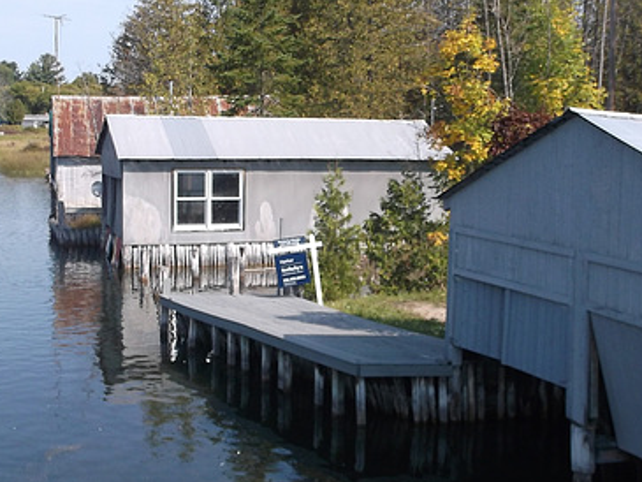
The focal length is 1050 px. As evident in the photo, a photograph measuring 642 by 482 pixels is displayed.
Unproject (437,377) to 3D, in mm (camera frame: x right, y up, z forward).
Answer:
(2129, -2497, 19294)

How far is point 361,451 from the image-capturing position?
18.8 m

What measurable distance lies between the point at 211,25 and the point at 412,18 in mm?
16873

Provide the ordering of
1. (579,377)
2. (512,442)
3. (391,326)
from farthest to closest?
(391,326), (512,442), (579,377)

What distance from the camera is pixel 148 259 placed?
34.3 meters

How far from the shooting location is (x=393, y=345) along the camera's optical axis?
20.6 m

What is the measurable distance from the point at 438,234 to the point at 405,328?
190 inches

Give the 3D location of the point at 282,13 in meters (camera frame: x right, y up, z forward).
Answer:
(-2.30, 13.56, 62.66)

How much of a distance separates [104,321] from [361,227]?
8.52m

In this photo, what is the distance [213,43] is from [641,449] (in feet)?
171

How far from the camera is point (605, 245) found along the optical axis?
1394 cm

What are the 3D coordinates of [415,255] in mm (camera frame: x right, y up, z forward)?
(2599, -409, 28741)

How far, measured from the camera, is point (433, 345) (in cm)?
2059

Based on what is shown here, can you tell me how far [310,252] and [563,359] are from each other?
1381 cm

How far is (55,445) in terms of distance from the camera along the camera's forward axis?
18865mm

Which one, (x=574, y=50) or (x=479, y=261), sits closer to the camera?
(x=479, y=261)

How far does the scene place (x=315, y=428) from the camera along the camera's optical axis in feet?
66.2

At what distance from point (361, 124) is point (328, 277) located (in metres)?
11.4

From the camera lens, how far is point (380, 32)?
53032 mm

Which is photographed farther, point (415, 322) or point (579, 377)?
point (415, 322)

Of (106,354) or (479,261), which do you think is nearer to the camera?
(479,261)

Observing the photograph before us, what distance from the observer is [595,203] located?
46.5 ft

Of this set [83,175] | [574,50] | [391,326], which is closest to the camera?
[391,326]
